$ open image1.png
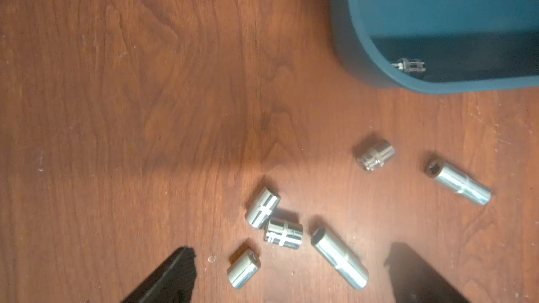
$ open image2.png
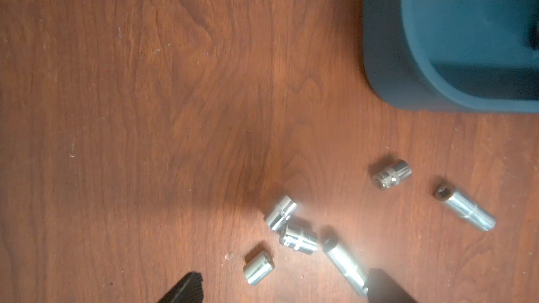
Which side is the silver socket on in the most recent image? Right.
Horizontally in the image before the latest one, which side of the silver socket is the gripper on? Left.
